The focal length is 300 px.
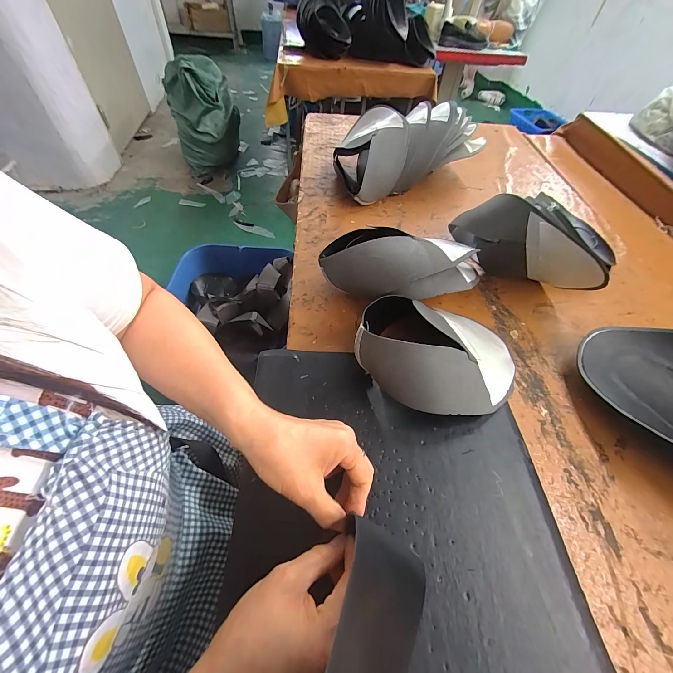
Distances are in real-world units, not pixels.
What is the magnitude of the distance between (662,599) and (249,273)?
137.7 centimetres

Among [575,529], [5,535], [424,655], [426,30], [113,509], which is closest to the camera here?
[5,535]

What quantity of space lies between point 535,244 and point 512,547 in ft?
1.246

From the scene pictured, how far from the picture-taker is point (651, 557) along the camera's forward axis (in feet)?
0.991

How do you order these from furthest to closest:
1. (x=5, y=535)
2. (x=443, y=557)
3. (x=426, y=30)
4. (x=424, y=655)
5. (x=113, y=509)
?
1. (x=426, y=30)
2. (x=443, y=557)
3. (x=424, y=655)
4. (x=113, y=509)
5. (x=5, y=535)

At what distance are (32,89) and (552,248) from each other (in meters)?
2.251

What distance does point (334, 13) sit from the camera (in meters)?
1.361

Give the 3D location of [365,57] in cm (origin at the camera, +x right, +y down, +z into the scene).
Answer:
(12.7, -121.1, 131.6)

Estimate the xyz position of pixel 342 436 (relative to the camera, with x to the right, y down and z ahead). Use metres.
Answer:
(0.005, 0.084, 0.255)

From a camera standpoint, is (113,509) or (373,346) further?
(373,346)

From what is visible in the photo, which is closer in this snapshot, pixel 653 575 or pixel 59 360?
pixel 59 360

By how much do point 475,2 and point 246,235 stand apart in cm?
173.4

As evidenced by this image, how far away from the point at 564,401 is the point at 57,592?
0.510 meters

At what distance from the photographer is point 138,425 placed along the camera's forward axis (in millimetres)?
211

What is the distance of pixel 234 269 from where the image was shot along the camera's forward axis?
1347 mm

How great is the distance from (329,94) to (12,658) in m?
1.685

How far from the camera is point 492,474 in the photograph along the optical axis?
0.321 metres

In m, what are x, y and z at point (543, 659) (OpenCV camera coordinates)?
(0.162, 0.253, 0.237)

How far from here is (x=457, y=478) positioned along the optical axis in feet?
1.037

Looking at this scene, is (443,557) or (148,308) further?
(148,308)

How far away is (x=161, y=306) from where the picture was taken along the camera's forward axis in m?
0.328

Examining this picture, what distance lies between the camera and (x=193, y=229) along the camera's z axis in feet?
5.711

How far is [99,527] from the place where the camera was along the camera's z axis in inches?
6.83
